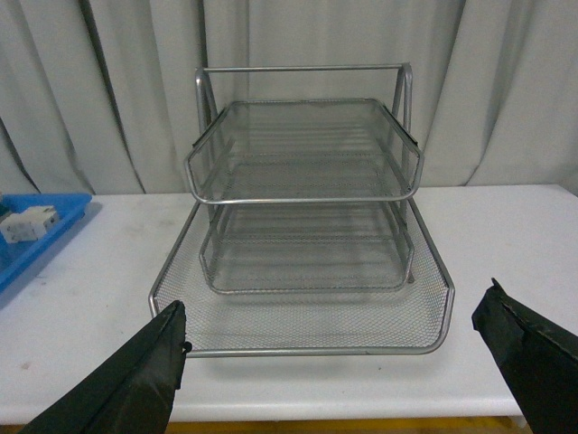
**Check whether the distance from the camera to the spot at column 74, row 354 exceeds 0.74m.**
No

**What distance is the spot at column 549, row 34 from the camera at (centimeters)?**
Roughly 55.3cm from the viewpoint.

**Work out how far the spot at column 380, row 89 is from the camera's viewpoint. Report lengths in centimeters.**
Depth: 62.5cm.

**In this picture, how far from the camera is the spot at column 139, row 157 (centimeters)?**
That's 67.9cm.

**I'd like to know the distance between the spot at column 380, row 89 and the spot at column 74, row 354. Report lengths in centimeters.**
59.8cm or so.

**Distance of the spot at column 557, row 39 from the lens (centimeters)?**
55.4cm.

